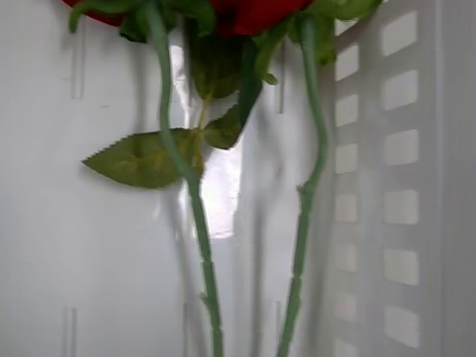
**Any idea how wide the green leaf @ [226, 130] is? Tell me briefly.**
The green leaf @ [226, 130] measures 0.018 m across.

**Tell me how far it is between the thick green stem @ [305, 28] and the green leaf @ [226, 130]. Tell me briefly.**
distance from the thick green stem @ [305, 28] to the green leaf @ [226, 130] is roughly 0.058 m

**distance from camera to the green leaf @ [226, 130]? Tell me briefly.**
Seen from the camera, the green leaf @ [226, 130] lies at a depth of 0.211 m.

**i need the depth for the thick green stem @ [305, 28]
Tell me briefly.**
From the lens, the thick green stem @ [305, 28] is about 0.188 m away.

